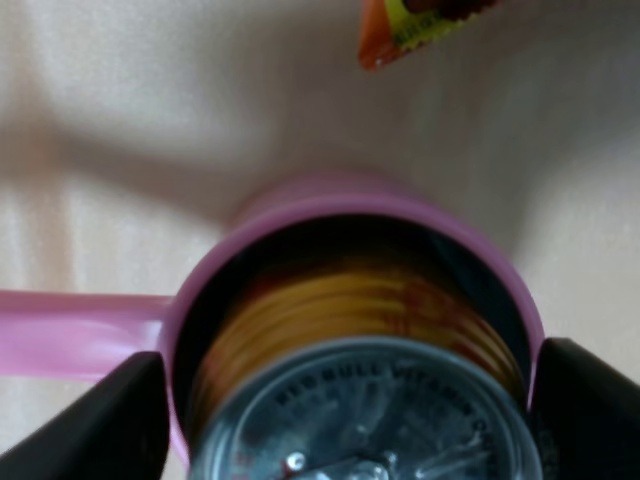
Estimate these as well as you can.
How far do you reckon the point at column 91, row 107 is from the gold-yellow can @ column 350, row 320 in m? -> 0.112
The gold-yellow can @ column 350, row 320 is how far from the camera in m? -> 0.099
Is the point at column 91, row 107 nearer the camera than the point at column 33, row 400, or is it the reverse? -> point at column 91, row 107
Which lies at a shorter distance from the camera: the point at column 250, row 87 or the point at column 441, row 412? -> point at column 441, row 412
Can you tell me which is farther away, the point at column 25, row 396 or the point at column 375, row 84? -> point at column 25, row 396
what is distance of the point at column 71, row 277 to the camera
[m] -> 0.188
